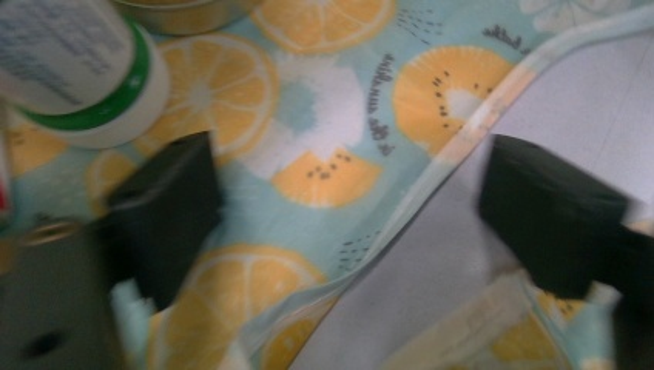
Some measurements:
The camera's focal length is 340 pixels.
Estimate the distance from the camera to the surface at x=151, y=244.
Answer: approx. 6.4cm
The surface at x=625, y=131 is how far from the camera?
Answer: approx. 11.0cm
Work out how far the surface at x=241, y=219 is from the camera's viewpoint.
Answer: approx. 9.7cm
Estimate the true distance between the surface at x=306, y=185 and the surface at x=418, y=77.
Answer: approx. 5.2cm
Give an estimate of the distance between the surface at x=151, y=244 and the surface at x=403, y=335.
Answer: approx. 6.8cm
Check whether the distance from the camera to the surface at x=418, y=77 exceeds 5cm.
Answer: yes
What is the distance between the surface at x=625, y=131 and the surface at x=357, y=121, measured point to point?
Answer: approx. 8.9cm
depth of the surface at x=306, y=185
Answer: approx. 10.1cm
